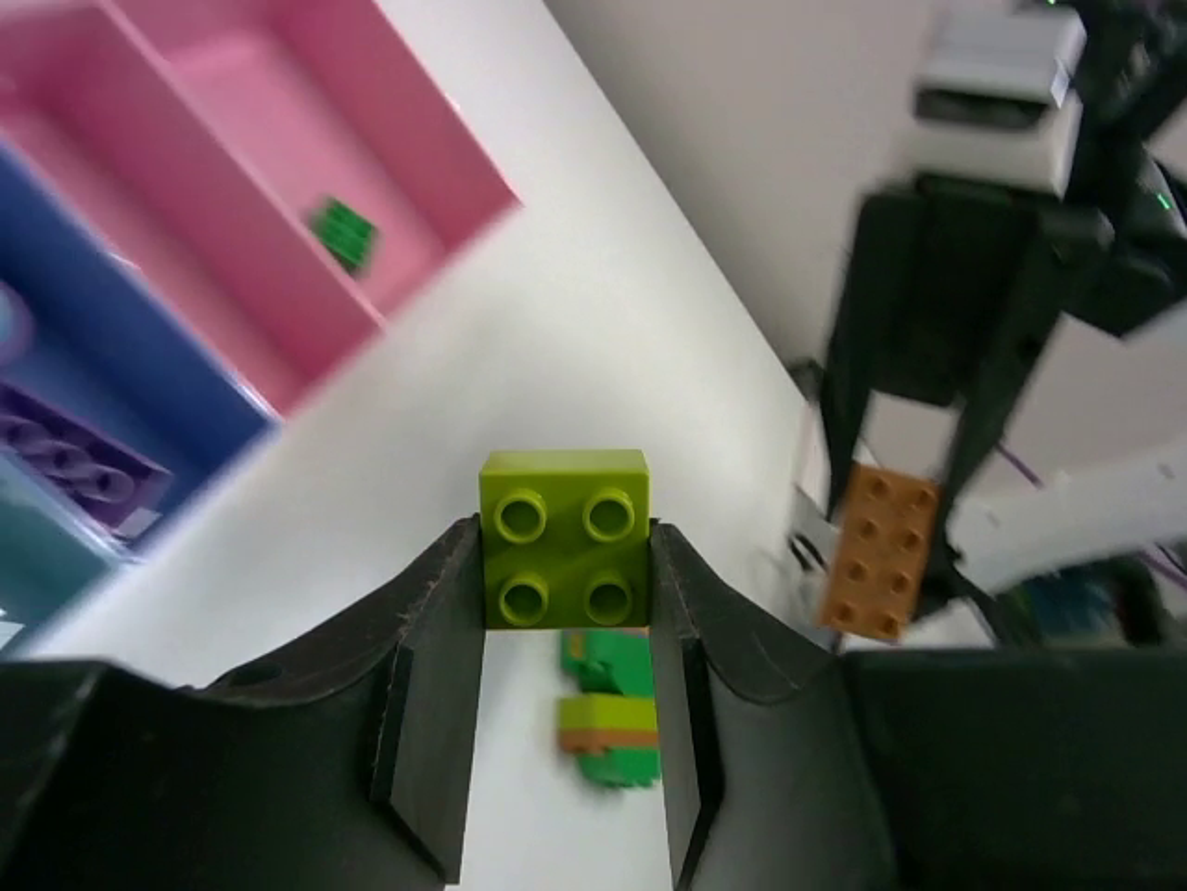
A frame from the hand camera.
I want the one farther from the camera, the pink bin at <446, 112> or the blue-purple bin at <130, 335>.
The pink bin
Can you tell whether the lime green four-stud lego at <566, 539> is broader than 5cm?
No
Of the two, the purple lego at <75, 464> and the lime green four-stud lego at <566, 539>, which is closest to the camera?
The lime green four-stud lego
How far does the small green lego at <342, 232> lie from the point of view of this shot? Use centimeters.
39.1cm
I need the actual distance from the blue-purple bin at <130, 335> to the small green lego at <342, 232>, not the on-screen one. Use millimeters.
143mm
